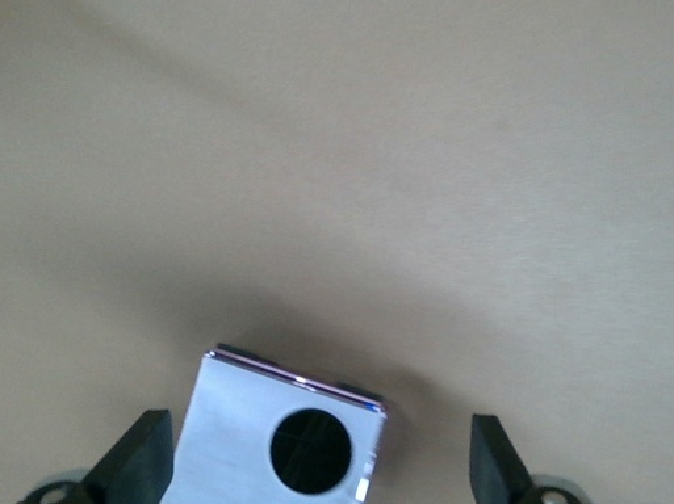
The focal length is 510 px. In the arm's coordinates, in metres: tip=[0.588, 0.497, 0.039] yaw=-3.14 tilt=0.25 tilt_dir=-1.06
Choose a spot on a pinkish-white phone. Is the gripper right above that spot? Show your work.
Pinkish-white phone: pixel (279, 456)
Spot straight below the gripper: (335, 412)
Gap right in the picture ≈ -0.020 m
Gap up in the picture ≈ -0.015 m
Picture right, in the arm's axes = (cos(yaw), sin(yaw)) = (cos(-3.14), sin(-3.14)) = (-1.000, -0.002)
Picture up, in the arm's axes = (-sin(yaw), cos(yaw)) = (0.002, -1.000)
Move = gap right × picture right + gap up × picture up = -0.020 × (-1.000, -0.002) + (-0.015) × (0.002, -1.000) = (0.020, 0.015) m
Goal = tip + move = (0.588, 0.497) + (0.020, 0.015) = (0.608, 0.512) m
Distance to move = √(0.020² + 0.015²) = 0.025 m
Lined up (within 0.02 m)? 0.025 ≥ 0.02, so no
